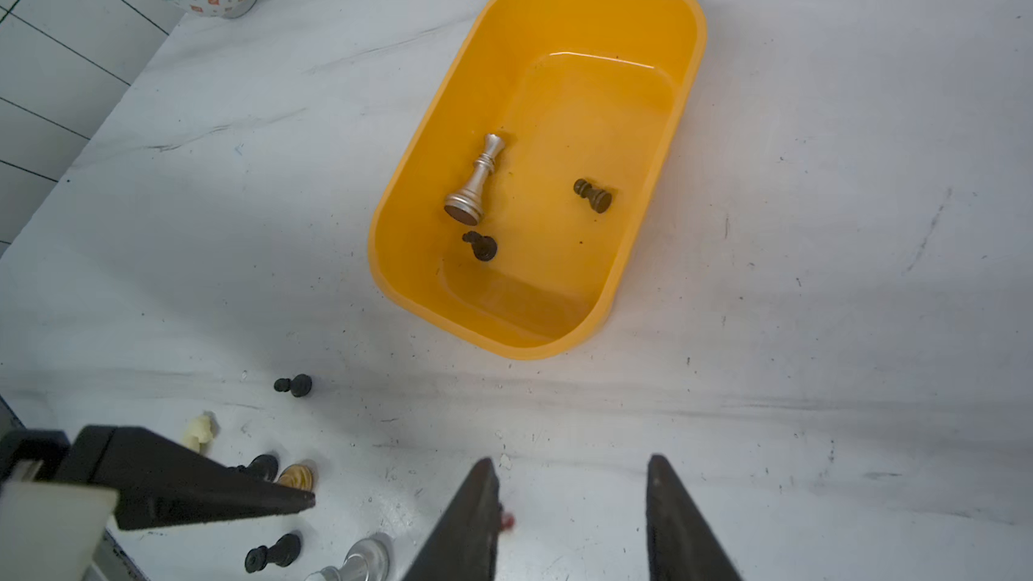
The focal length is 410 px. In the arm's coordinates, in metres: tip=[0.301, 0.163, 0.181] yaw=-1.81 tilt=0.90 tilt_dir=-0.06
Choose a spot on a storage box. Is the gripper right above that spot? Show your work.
Storage box: at (568, 9)
Spot straight below the gripper: (629, 459)
Offset right in the image ≈ -0.027 m
Offset up in the image ≈ 0.287 m
Image right, in the arm's axes = (cos(yaw), sin(yaw)) = (cos(-1.81), sin(-1.81)) = (-0.237, -0.972)
Image up, in the arm's axes = (-sin(yaw), cos(yaw)) = (0.972, -0.237)
Move = offset right * image right + offset up * image up = -0.027 * (-0.237, -0.972) + 0.287 * (0.972, -0.237) = (0.285, -0.042) m
New position = tip + move = (0.301, 0.163) + (0.285, -0.042) = (0.586, 0.121) m
Distance to move = sqrt(0.285^2 + (-0.042)^2) = 0.288 m
Lined up (within 0.02 m)? 0.288 >= 0.02, so no
